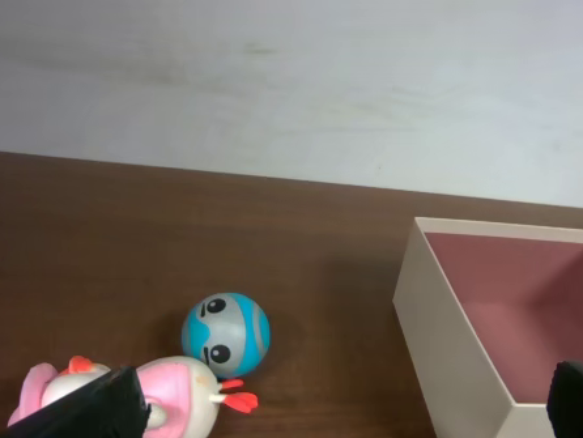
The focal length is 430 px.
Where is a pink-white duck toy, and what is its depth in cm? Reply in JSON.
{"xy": [174, 402], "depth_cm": 23.0}
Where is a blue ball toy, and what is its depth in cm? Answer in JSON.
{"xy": [226, 331], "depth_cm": 27.0}
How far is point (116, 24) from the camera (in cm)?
50.0
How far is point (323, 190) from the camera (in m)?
0.61
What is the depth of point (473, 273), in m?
0.40
